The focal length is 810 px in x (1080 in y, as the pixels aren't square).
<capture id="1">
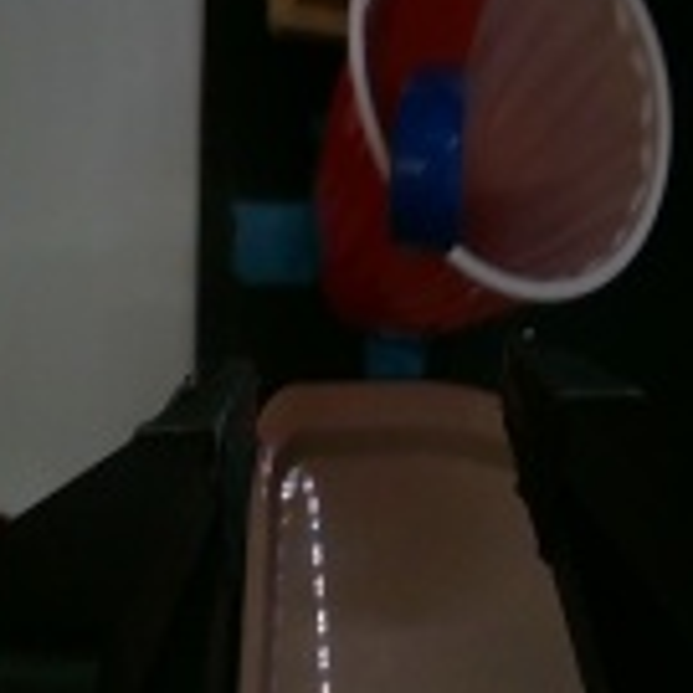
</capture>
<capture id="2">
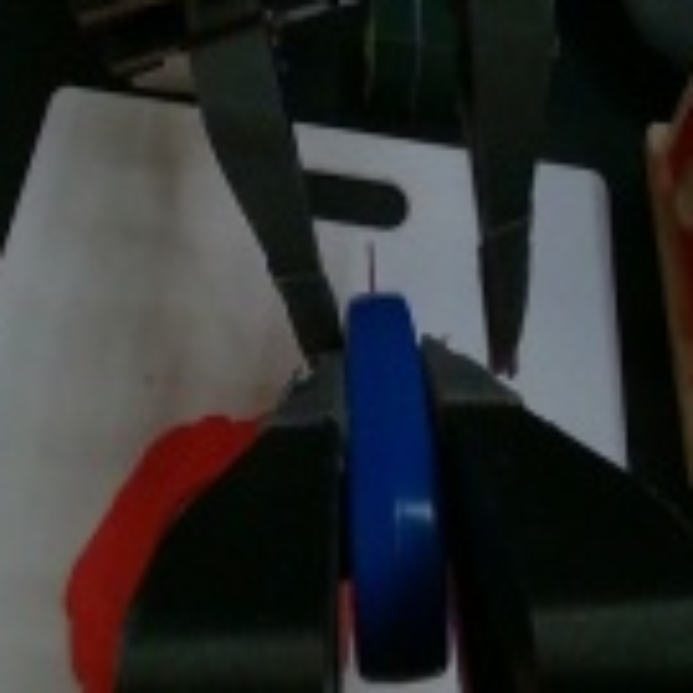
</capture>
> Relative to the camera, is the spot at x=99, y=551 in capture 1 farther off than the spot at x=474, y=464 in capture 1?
No
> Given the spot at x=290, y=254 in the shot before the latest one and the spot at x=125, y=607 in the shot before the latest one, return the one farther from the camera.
The spot at x=290, y=254 in the shot before the latest one
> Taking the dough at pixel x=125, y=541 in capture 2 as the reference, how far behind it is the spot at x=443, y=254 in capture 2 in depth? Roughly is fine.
About 7 cm
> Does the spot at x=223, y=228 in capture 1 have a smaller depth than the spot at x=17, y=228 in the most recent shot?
Yes
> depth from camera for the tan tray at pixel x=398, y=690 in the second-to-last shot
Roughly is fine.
About 28 cm
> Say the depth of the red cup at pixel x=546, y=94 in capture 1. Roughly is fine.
About 26 cm
